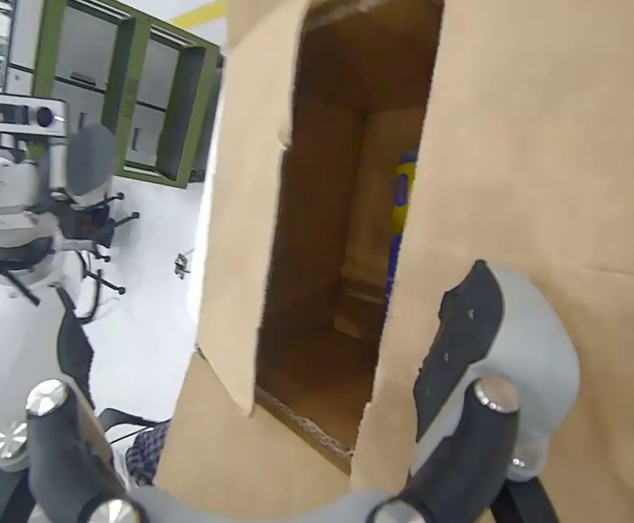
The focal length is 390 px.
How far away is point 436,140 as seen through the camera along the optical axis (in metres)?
0.149

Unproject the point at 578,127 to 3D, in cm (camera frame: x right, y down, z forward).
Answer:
(7.7, -4.0, 11.7)

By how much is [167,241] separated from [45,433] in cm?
215.7

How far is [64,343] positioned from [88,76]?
73.44 inches

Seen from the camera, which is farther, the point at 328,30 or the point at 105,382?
the point at 105,382

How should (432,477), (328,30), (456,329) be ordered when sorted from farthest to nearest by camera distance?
(328,30)
(456,329)
(432,477)

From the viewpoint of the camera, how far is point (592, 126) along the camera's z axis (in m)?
0.115

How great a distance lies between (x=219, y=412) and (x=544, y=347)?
0.755ft

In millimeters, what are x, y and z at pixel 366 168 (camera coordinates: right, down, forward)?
(44, -89, 372)

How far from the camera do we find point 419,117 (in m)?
0.332

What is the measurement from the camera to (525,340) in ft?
0.268

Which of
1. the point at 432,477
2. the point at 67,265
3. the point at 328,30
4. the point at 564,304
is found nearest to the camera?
the point at 432,477

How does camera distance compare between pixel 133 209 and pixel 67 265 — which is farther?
pixel 133 209

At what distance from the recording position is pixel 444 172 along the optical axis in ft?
0.484

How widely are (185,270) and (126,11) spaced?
44.76 inches

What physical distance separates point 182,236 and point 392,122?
177.5 cm

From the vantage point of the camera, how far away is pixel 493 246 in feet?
0.444

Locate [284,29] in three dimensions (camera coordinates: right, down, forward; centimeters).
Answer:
(-1.8, -12.3, 20.0)

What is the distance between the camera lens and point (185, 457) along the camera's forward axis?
0.273 metres

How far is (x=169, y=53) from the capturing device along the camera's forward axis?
63.78 inches

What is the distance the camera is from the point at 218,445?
25.3 centimetres

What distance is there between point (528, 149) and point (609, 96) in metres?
0.024

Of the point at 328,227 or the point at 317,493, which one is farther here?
the point at 328,227
